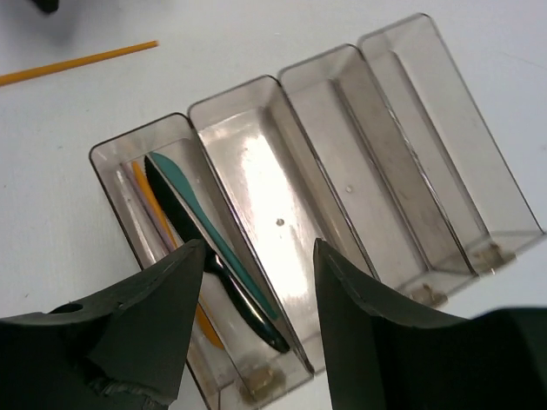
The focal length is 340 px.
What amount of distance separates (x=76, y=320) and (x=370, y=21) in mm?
398

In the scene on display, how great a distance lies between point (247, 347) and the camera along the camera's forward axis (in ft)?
1.003

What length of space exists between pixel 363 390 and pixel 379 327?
0.021 metres

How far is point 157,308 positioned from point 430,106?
35.4 centimetres

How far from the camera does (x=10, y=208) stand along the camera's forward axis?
0.955 ft

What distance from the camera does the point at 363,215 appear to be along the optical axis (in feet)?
1.107

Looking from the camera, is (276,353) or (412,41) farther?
(412,41)

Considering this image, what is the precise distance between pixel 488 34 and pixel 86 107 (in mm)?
433

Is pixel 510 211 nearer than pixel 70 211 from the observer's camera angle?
No

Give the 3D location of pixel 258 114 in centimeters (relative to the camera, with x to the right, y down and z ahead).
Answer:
(-1.4, -8.8, 33.2)

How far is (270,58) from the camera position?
0.342 m

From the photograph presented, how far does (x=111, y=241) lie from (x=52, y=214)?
0.056m

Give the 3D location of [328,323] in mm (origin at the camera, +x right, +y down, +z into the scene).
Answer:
(18, 39, 112)

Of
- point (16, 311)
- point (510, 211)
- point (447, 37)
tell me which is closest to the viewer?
point (16, 311)

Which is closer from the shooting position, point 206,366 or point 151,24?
point 206,366

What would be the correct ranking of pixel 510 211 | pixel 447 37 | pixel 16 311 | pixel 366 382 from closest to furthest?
pixel 366 382 < pixel 16 311 < pixel 510 211 < pixel 447 37

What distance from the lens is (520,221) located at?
1.026 feet

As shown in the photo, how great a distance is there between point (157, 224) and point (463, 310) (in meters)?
0.312

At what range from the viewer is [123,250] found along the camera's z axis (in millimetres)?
301

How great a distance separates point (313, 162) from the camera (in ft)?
0.911

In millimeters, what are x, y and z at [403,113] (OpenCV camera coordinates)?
(136, -96, 357)

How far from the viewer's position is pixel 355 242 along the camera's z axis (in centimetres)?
27.3

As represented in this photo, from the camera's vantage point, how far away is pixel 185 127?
29.2 centimetres
